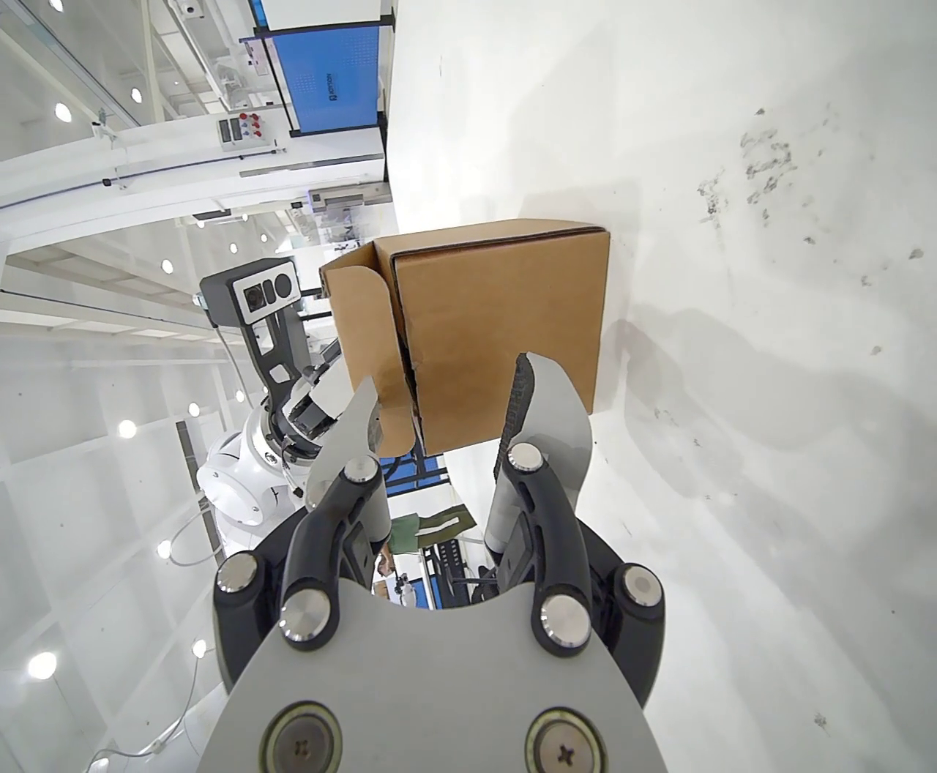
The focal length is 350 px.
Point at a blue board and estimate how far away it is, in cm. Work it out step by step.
Location: (330, 68)
Endpoints: (287, 84), (377, 75)
Span in pixels = √((377 - 287)² + (84 - 75)²) = 90 px
Physical span ≈ 61.5 cm
Depth = focal length · physical span / span in pixels = 350 · 61.5 / 90 = 239.2 cm
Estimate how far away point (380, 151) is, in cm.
289.4
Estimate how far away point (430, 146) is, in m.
0.35
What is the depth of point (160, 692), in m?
3.28
